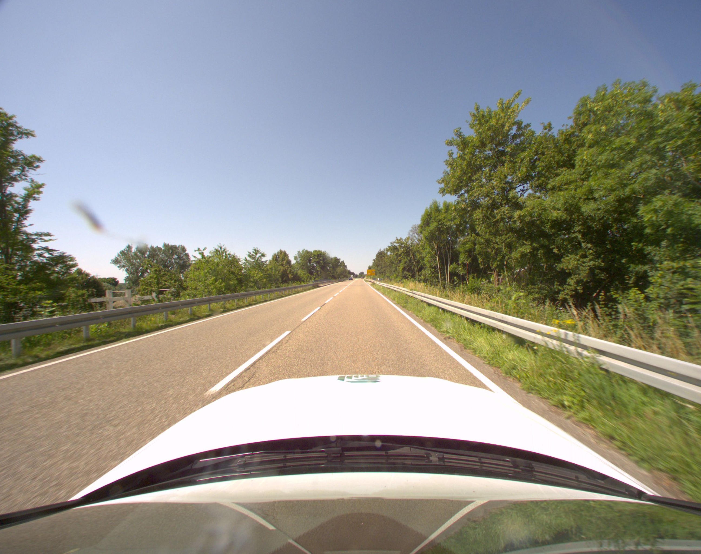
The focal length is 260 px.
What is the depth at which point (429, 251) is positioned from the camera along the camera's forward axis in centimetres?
2597

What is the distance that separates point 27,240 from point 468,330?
18500 mm

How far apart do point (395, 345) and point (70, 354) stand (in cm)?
685

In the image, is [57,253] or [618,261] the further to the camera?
[57,253]

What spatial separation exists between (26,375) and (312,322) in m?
5.94

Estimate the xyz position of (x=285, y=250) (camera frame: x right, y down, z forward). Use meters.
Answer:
(-18.10, -6.37, 68.15)

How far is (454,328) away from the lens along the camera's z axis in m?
6.27

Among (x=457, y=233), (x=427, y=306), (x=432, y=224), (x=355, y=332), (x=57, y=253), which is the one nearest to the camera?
(x=355, y=332)

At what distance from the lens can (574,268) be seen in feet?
35.3

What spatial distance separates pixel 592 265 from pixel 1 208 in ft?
83.2

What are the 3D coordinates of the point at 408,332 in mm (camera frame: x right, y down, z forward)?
(1432, 1513, 7037)

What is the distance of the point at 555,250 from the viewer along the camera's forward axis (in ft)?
41.5

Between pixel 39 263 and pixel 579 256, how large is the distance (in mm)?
24268

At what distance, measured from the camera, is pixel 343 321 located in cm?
896

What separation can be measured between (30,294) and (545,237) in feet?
75.2

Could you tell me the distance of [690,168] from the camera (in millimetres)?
4838

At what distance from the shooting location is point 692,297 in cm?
393

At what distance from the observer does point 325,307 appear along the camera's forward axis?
42.1 feet

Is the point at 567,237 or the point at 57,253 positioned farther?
the point at 57,253

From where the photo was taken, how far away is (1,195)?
38.0ft

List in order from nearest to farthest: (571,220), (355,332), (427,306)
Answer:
(355,332)
(427,306)
(571,220)

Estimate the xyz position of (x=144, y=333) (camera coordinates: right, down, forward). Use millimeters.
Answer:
(-6100, 1660, 7576)

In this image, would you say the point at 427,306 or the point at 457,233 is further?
the point at 457,233
